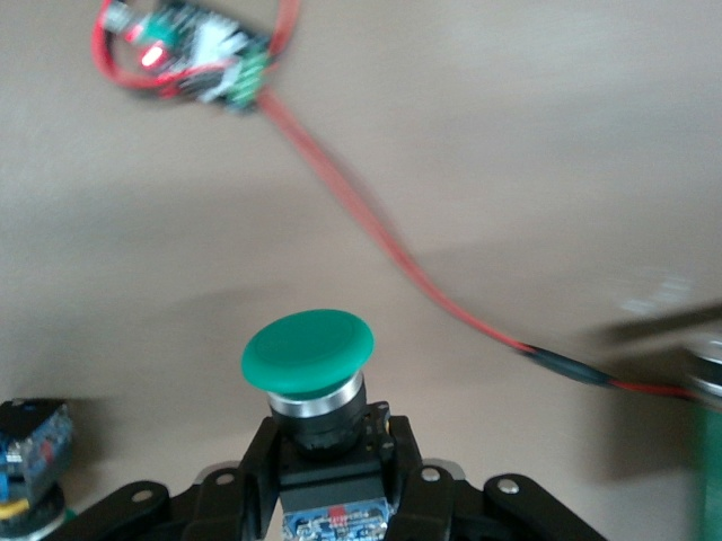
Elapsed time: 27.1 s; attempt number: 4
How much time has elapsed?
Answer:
The elapsed time is 27.1 s.
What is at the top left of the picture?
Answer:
It is a small circuit board with a glowing red light and red wires attached.
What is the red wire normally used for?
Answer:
Carrying electricity
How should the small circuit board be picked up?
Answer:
Hold it gently by its edges and avoid pulling on the attached wires.
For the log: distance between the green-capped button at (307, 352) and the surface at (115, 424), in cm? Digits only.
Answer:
17.1
